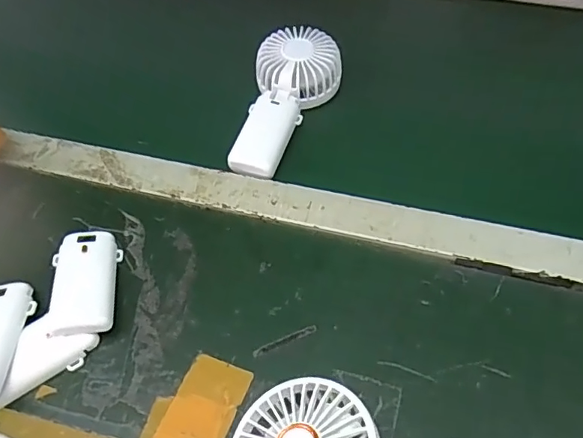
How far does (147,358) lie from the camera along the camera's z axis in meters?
0.373

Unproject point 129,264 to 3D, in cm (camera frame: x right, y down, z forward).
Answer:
(-13.4, 3.7, 41.9)

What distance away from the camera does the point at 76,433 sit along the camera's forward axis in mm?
343

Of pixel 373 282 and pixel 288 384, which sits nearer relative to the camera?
pixel 288 384

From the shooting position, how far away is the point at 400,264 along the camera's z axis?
0.415 metres

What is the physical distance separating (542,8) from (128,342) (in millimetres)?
638

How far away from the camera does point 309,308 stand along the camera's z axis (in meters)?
0.394

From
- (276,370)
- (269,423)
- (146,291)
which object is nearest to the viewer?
(269,423)

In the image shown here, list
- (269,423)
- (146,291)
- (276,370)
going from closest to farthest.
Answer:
(269,423) → (276,370) → (146,291)

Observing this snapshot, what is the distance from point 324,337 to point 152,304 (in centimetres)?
13.7

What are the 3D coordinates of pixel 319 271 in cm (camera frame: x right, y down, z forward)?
(2.3, 4.3, 41.2)

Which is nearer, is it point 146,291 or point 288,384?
point 288,384

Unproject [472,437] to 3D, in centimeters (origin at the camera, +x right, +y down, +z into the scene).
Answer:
(12.1, 14.6, 33.9)

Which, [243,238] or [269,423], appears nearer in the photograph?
[269,423]

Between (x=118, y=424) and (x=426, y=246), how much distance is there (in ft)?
0.877

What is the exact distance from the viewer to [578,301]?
1.289ft

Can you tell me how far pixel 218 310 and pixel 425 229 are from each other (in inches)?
7.21

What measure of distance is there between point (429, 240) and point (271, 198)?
0.457 ft

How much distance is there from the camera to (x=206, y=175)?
464 mm

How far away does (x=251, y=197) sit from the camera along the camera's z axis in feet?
1.481

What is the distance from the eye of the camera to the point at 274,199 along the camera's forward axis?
17.68 inches

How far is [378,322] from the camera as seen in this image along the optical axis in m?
0.389

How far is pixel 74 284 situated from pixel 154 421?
12.0 cm
